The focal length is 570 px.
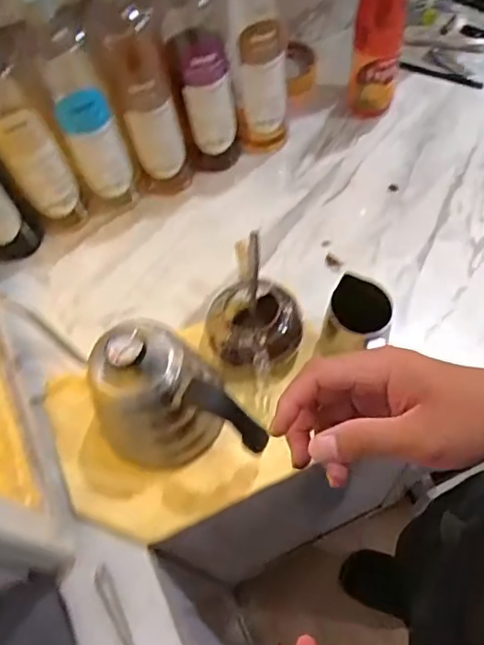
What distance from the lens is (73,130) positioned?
64.3 cm

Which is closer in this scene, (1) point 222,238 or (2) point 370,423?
(2) point 370,423

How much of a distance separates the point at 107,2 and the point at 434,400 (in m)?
0.500

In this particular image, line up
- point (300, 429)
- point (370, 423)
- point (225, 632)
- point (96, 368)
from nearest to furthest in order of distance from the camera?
point (370, 423) < point (300, 429) < point (96, 368) < point (225, 632)

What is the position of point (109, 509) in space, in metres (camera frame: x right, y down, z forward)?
(-0.132, 0.187, 0.569)

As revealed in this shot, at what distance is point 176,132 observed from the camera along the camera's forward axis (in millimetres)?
683

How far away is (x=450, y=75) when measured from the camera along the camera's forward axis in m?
0.793

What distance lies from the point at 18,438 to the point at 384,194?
50.3cm

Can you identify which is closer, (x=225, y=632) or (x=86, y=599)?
(x=86, y=599)

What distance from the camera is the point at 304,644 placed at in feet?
1.237

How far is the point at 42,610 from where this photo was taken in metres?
0.558

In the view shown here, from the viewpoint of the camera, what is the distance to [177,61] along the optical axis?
632 millimetres

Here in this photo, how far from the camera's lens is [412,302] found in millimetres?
669

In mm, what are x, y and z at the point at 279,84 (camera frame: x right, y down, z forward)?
(45, -274, 686)

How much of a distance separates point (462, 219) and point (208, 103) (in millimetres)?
323

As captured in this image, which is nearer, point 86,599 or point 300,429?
point 300,429

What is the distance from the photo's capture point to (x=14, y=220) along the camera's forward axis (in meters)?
0.677

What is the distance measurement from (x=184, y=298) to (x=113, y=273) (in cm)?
8.8

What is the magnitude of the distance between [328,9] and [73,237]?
0.450m

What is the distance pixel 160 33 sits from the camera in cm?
61.7

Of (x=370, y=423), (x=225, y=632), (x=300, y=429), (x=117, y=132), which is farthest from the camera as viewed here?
(x=225, y=632)

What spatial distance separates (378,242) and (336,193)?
0.082 metres

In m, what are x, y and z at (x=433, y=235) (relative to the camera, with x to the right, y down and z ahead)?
(0.228, -0.103, 0.681)
